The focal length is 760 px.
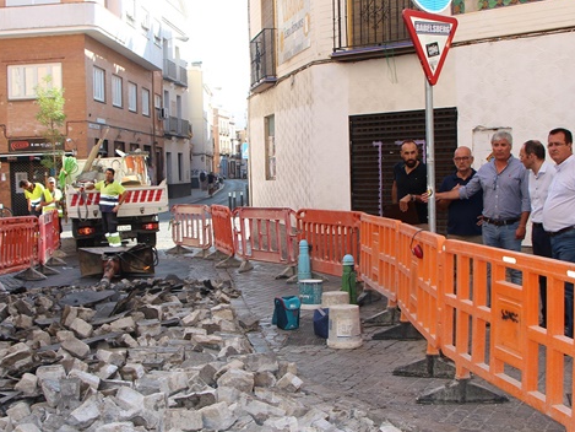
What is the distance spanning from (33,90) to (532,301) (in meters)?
33.1

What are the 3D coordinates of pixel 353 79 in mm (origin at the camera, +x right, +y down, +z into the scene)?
(1257, -2611, 14637)

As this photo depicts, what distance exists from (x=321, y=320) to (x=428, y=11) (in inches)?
123

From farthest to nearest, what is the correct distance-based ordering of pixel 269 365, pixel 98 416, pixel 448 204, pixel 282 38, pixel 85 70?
pixel 85 70 → pixel 282 38 → pixel 448 204 → pixel 269 365 → pixel 98 416

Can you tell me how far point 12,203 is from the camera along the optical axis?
1367 inches

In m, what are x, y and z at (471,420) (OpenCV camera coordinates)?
(1.20, 1.34, 5.06)

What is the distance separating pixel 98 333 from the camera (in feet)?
25.8

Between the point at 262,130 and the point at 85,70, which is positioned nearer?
the point at 262,130

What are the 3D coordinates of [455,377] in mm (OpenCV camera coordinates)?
(1216, 1171, 5604)

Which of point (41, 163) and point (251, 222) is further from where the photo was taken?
point (41, 163)

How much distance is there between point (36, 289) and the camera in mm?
11996

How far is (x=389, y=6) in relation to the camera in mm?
14180

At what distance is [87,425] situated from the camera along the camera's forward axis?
16.2 feet

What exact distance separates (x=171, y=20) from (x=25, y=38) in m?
18.7

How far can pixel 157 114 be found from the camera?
48.1 metres

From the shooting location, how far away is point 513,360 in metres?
4.60

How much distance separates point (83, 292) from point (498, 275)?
24.0 feet

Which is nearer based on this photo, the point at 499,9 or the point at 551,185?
the point at 551,185

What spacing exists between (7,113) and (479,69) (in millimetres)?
26601

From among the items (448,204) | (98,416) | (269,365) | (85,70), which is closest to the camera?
(98,416)

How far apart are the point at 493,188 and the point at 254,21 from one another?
14.2 m

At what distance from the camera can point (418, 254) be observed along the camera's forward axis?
633 centimetres

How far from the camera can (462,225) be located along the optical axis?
7935mm
